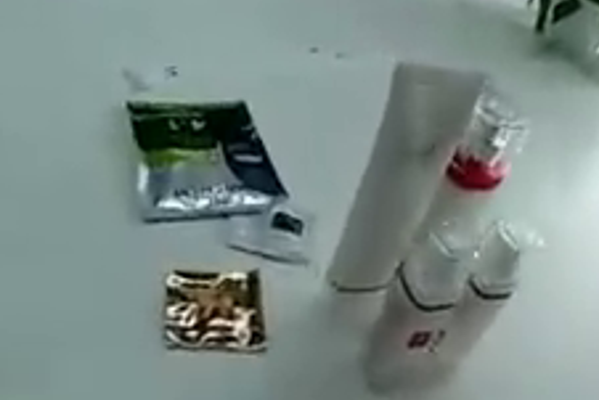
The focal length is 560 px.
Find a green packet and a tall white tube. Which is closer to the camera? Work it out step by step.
Green packet: at (208, 165), depth ≈ 45.4 cm
Tall white tube: at (430, 99), depth ≈ 26.8 cm
Compare the depths: 26.8 < 45.4
Closer to the camera: tall white tube
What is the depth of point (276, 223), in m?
0.42
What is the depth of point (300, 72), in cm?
62.3
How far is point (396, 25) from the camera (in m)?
0.83
